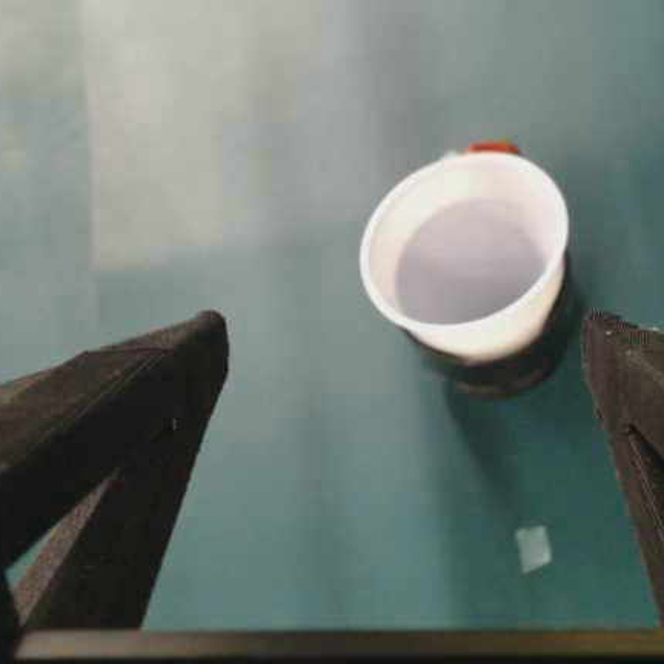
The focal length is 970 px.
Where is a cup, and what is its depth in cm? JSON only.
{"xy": [461, 260], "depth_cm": 39.9}
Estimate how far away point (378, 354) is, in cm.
44.8
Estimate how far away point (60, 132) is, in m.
0.526
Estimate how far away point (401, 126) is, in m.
0.487
